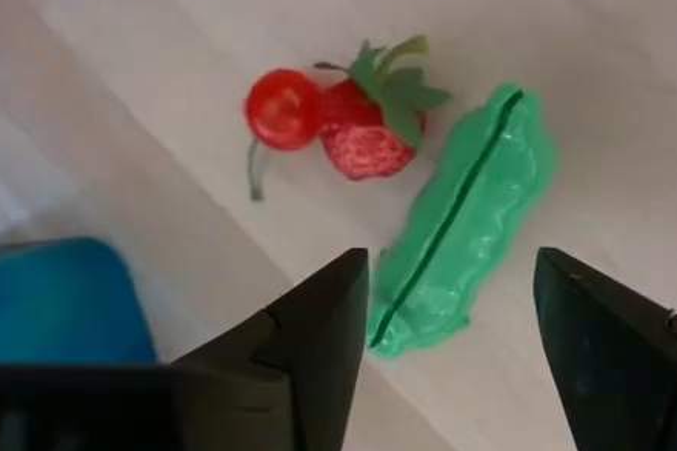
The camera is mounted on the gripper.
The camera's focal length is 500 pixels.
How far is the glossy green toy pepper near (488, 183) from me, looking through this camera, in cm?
12.1 cm.
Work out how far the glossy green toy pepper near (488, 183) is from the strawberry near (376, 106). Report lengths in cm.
3.7 cm.
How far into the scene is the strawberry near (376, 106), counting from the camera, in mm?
133 mm.
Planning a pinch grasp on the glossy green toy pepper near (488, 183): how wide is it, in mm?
27 mm.
